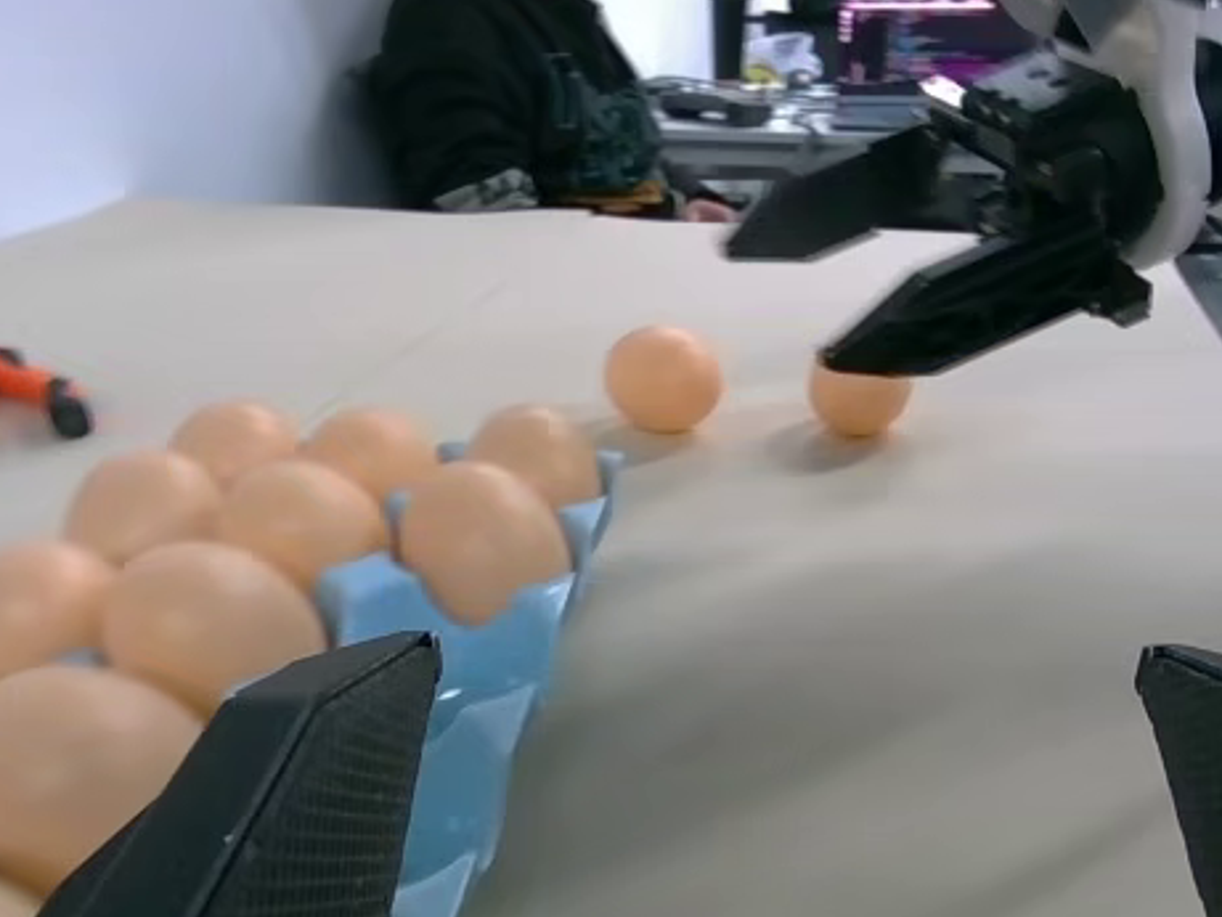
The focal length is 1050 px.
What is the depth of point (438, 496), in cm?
26.0
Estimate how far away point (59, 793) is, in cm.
16.9
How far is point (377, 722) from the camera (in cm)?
8.5
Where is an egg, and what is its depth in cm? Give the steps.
Position in the image: (481, 536)
Edges: (420, 576), (539, 497)
Size in pixels = √((539 - 420)² + (576 - 497)²) = 143 px
Actual size ≈ 3.6 cm
Distance from the camera = focal length × actual size / size in pixels = 1050 × 3.6 / 143 = 26.4 cm
